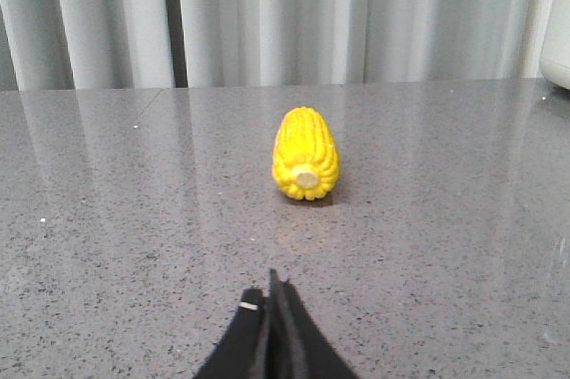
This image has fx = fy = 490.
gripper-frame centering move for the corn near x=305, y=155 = right 2.7 centimetres, down 3.1 centimetres
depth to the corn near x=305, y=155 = 36.0 centimetres
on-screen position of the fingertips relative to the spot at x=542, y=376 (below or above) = above
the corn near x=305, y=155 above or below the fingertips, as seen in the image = above
